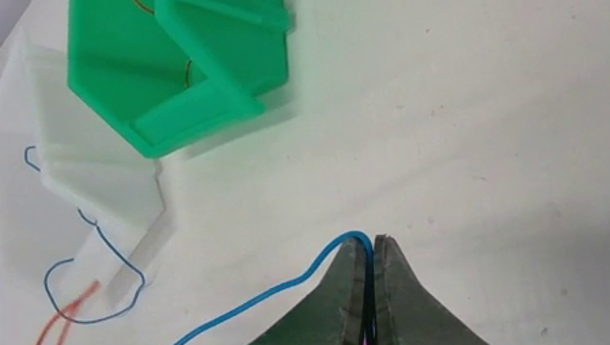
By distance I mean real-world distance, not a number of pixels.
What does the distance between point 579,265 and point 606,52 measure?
0.076m

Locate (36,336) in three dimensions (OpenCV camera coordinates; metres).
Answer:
(-0.265, 0.163, 0.617)

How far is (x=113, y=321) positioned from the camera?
19.00 inches

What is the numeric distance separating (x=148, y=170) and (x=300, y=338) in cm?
36.7

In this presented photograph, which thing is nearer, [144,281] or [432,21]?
[432,21]

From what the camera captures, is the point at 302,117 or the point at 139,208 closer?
the point at 302,117

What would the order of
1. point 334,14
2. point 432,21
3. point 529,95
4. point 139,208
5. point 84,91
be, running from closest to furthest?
point 529,95, point 432,21, point 334,14, point 84,91, point 139,208

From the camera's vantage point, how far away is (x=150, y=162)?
0.435 meters

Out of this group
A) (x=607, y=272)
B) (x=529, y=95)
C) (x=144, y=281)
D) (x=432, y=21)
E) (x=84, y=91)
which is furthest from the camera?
(x=144, y=281)

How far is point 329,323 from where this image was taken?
88 mm

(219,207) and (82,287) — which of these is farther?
(82,287)

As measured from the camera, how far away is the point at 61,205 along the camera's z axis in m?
0.499

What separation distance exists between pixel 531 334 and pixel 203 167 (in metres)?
0.248

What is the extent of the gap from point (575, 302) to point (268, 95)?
211mm

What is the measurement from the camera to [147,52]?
392 millimetres

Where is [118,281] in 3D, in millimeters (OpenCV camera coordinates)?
(-141, 84, 471)

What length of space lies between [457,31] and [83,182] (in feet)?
0.852

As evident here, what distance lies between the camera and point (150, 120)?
35.9 cm

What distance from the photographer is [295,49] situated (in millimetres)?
333

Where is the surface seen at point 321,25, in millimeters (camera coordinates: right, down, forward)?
(10, -79, 317)

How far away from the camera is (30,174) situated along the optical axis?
50.1cm

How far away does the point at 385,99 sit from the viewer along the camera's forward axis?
0.277m

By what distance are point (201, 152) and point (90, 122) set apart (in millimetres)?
88
